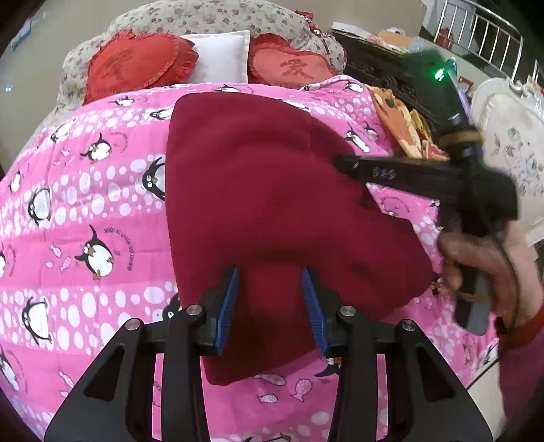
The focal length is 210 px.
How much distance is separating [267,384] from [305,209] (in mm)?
135

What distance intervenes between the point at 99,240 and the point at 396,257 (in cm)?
27.9

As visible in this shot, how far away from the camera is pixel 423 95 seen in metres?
0.654

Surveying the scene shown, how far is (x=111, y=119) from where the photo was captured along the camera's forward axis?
21.4 cm

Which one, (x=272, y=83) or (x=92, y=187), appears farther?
(x=272, y=83)

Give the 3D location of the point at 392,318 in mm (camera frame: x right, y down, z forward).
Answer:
(125, 97, 170)

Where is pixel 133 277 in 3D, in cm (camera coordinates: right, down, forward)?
(-12.3, 4.9, 15.6)

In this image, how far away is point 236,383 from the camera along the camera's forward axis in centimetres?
12.1

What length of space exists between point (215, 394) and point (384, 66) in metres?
1.339

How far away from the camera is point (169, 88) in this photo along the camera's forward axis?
309 millimetres

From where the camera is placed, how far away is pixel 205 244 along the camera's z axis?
0.125 meters

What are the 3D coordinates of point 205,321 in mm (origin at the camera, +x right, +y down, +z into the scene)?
(-24, 38, 71)

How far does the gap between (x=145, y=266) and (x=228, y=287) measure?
117mm

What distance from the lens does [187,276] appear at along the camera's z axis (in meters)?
0.122

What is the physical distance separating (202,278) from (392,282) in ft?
0.456

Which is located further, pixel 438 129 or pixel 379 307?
pixel 438 129

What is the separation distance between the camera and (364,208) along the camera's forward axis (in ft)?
0.530

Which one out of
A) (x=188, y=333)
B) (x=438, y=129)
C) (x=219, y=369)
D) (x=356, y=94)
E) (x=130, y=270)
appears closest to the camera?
(x=188, y=333)

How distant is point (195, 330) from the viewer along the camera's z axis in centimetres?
6.7

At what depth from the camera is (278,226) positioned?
133 mm

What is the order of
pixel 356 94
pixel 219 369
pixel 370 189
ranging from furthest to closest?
pixel 356 94 > pixel 370 189 > pixel 219 369

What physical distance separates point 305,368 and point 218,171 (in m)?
0.164

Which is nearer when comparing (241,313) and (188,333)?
(188,333)
